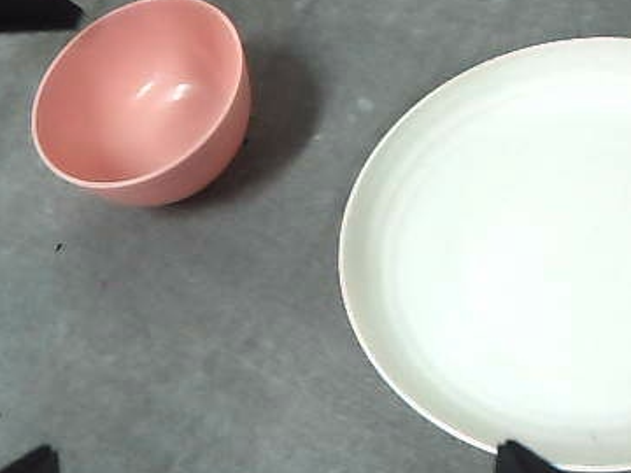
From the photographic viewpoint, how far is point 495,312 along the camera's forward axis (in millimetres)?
351

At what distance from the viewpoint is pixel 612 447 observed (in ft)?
1.002

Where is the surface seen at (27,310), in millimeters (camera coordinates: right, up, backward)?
(-159, -41, -427)

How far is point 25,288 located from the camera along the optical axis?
1.426 ft

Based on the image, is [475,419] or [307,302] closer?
[475,419]

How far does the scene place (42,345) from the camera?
1.355ft

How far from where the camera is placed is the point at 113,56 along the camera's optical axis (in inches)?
17.71

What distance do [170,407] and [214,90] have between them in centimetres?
17.7

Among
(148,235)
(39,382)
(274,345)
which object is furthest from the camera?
(148,235)

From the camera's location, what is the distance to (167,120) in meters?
0.458

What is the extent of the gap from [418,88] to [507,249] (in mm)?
110

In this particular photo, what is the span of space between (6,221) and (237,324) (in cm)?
17.3

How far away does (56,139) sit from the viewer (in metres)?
0.420

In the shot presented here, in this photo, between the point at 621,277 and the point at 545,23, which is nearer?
the point at 621,277

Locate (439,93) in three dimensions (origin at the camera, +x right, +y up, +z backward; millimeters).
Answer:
(60, 69, -392)

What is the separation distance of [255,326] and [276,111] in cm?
13.1

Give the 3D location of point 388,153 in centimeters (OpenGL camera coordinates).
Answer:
(3.5, 4.0, -38.6)

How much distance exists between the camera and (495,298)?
1.160 feet

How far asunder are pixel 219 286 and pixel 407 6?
7.54 inches

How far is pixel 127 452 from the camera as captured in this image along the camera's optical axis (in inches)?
14.57

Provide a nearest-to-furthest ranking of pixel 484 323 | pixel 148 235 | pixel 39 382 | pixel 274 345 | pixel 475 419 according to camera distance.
pixel 475 419 → pixel 484 323 → pixel 274 345 → pixel 39 382 → pixel 148 235

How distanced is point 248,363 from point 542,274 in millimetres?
141

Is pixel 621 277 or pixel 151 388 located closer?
pixel 621 277
